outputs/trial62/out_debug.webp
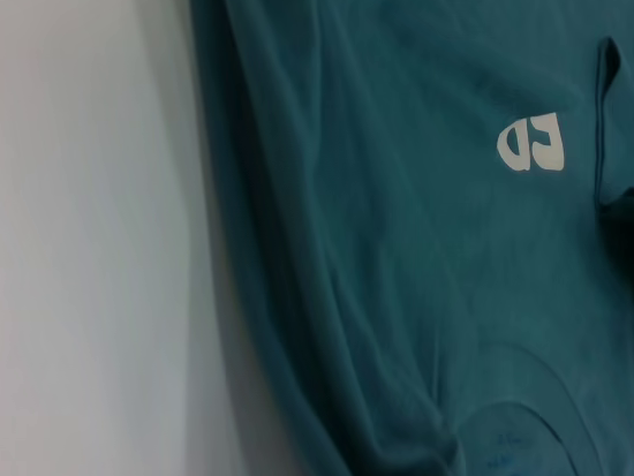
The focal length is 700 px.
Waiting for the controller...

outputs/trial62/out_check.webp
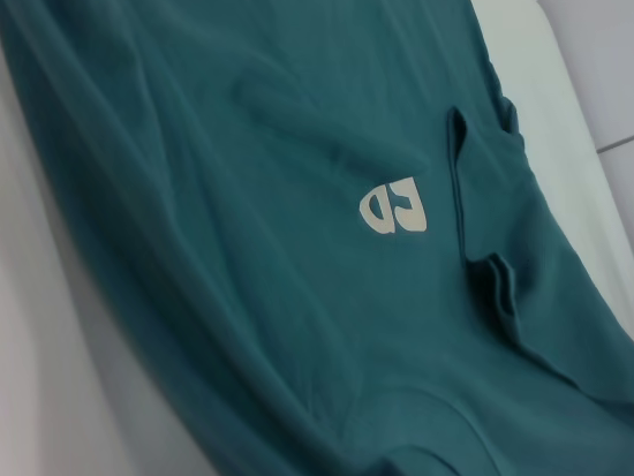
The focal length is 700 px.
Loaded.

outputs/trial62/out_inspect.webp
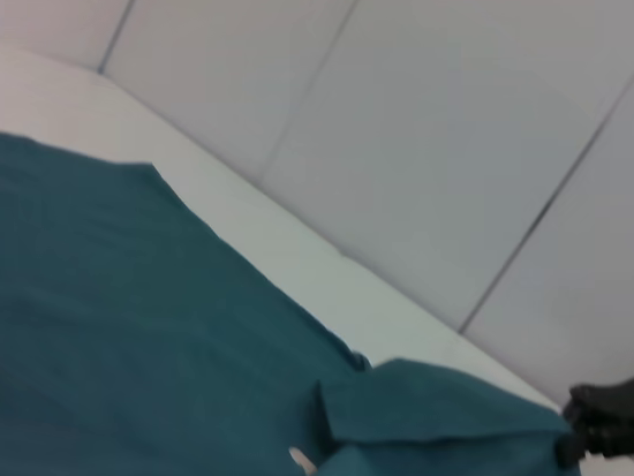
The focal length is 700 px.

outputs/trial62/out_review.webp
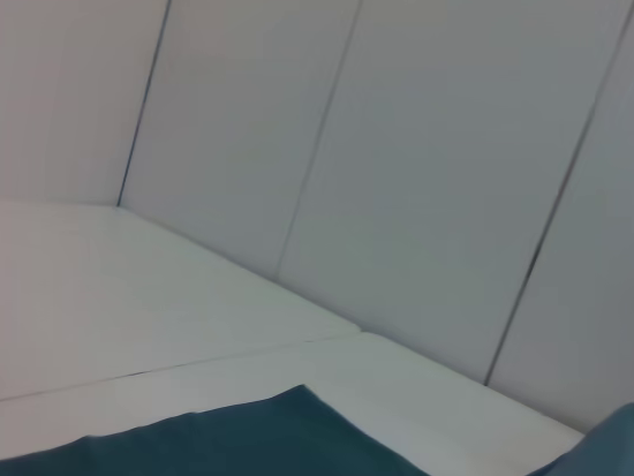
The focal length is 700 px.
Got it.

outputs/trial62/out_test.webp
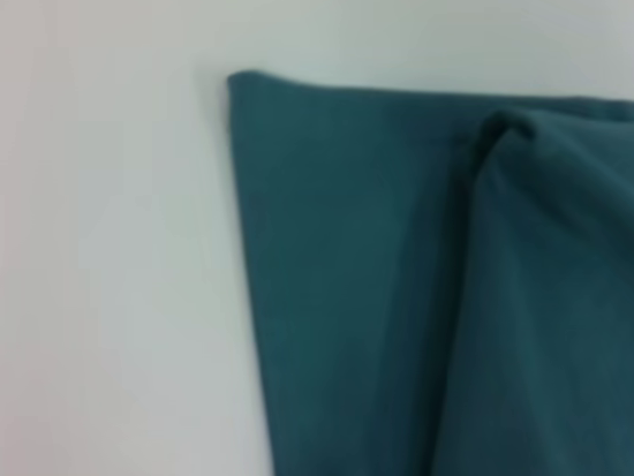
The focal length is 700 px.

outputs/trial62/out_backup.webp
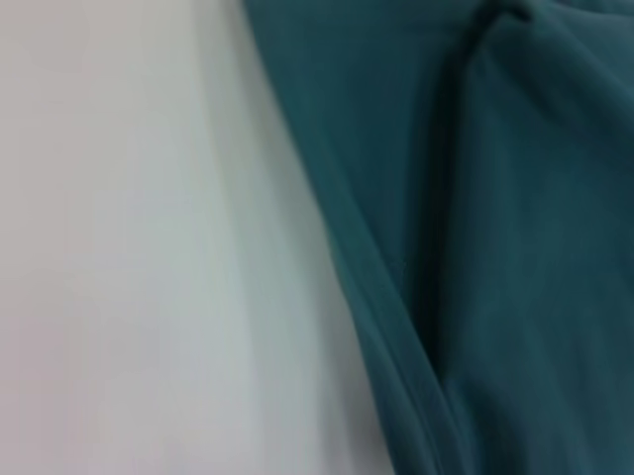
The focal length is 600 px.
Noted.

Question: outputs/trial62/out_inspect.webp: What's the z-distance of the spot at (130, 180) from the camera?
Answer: About 78.0 cm.

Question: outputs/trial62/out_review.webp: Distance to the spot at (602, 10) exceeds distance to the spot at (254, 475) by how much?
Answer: About 37.5 cm.

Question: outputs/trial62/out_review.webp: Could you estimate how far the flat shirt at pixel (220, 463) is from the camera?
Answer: About 55.9 cm.

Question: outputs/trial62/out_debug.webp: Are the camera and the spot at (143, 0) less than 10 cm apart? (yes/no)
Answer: No.

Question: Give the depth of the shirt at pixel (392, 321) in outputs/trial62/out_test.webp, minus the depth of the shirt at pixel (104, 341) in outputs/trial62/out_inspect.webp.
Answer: -19.3 cm.

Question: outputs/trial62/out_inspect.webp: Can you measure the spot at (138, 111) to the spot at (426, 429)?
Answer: About 83.6 cm.

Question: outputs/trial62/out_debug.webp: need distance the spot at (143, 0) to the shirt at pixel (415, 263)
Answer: About 12.4 cm.

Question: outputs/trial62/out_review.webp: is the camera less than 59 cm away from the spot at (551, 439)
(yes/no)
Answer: No.

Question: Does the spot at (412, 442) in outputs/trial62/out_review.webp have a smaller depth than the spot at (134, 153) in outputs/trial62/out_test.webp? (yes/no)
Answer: No.

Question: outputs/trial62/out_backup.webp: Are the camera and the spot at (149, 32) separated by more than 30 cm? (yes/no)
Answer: No.

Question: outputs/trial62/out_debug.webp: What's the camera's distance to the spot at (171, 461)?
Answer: About 17.2 cm.

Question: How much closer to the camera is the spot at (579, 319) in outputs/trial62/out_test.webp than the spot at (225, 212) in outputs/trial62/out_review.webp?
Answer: 98.5 cm.

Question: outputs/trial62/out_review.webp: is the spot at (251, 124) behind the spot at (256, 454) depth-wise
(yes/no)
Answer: Yes.

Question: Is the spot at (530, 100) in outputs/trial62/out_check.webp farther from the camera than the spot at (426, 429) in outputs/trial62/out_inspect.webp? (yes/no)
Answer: Yes.

